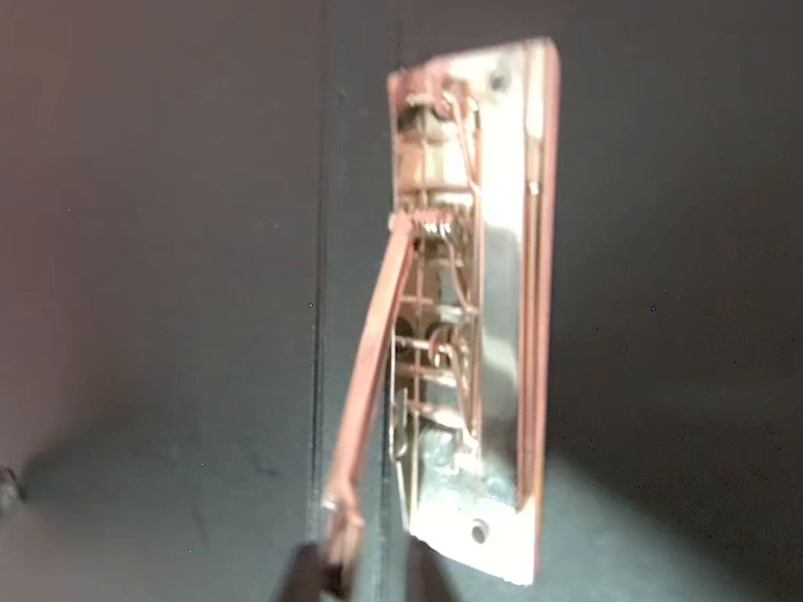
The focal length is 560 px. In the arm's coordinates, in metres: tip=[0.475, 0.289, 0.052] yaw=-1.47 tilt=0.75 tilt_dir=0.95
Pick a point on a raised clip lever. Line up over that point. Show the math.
Raised clip lever: pixel (374, 361)
Going straight down, the gripper lands at: (439, 503)
Gap right in the picture ≈ -0.013 m
Gap up in the picture ≈ 0.028 m
Picture right, in the arm's axes = (cos(yaw), sin(yaw)) = (cos(-1.47), sin(-1.47)) = (0.101, -0.995)
Picture up, in the arm's axes = (-sin(yaw), cos(yaw)) = (0.995, 0.101)
Move = gap right × picture right + gap up × picture up = -0.013 × (0.101, -0.995) + 0.028 × (0.995, 0.101) = (0.027, 0.016) m
Target = tip + move = (0.475, 0.289) + (0.027, 0.016) = (0.502, 0.305) m
Length of the move = √(0.027² + 0.016²) = 0.031 m
Lined up before moving (within 0.02 m)? 0.031 ≥ 0.02, so no
